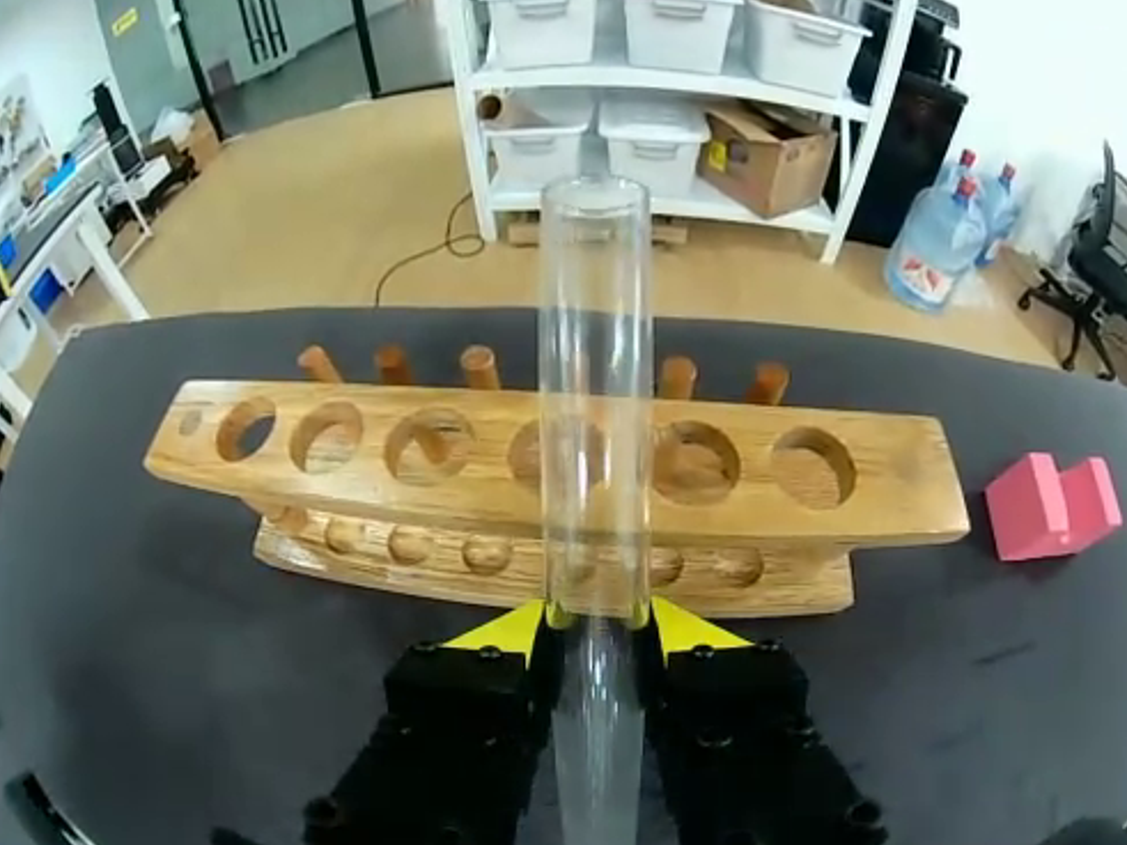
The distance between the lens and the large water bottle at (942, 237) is 113 cm.
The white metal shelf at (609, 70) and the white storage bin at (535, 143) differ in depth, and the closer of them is the white metal shelf.
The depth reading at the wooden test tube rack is 10 cm.
